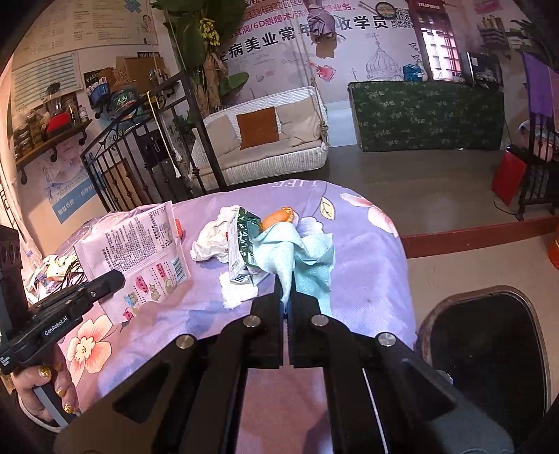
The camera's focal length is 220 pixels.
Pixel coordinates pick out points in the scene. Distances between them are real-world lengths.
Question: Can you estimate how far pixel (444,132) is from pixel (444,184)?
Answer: about 0.91 m

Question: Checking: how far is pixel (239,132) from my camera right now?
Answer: about 1.80 m

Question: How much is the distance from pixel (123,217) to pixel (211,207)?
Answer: about 0.48 m

